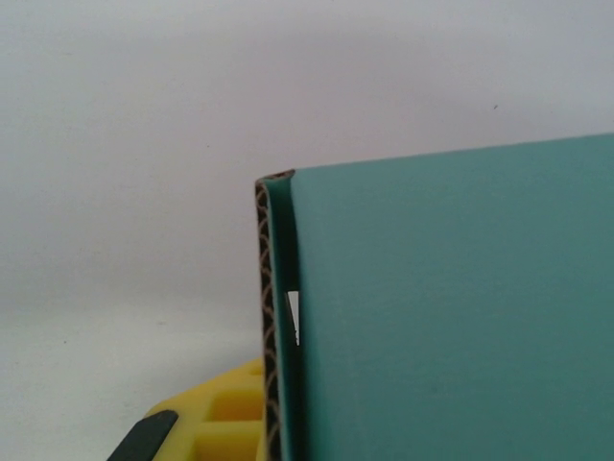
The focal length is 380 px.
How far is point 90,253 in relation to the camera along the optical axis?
6.80 inches

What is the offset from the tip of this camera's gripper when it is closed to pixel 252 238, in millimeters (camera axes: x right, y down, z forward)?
(-28, -30, 103)

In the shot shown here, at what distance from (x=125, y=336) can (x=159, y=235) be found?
4.9 centimetres

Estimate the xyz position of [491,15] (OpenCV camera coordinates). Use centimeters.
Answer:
(14.6, -16.7, 29.0)

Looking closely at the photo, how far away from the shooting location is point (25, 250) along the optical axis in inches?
6.51

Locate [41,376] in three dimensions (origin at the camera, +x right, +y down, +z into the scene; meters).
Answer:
(-0.110, 0.061, 0.157)

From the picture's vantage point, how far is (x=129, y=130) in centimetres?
19.1

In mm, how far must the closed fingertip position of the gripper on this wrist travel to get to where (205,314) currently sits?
101

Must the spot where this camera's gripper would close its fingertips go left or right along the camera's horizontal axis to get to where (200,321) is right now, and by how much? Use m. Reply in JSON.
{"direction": "left", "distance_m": 0.051}

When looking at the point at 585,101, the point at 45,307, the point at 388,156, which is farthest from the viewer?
the point at 585,101

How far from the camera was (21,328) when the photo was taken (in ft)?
0.52

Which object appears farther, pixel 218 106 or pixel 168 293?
pixel 218 106

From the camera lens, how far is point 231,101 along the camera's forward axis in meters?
0.21

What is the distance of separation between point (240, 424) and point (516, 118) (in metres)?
0.29

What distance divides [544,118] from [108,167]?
298 mm

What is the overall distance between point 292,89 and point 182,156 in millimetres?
77

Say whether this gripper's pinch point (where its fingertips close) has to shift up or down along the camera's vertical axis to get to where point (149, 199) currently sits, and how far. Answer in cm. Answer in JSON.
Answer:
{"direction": "up", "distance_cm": 5.0}

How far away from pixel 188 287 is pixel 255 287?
0.03 metres

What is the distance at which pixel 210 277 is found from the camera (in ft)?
0.61

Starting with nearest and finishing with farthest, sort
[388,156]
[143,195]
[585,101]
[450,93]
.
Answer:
[143,195]
[388,156]
[450,93]
[585,101]

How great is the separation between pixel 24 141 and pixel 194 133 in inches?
3.07

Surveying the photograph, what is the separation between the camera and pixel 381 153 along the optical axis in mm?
231

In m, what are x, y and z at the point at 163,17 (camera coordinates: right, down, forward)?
(-0.079, -0.120, 0.210)

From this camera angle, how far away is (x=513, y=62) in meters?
0.28

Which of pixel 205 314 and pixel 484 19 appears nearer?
pixel 205 314

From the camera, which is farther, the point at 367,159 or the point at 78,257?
the point at 367,159

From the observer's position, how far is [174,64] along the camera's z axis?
206mm
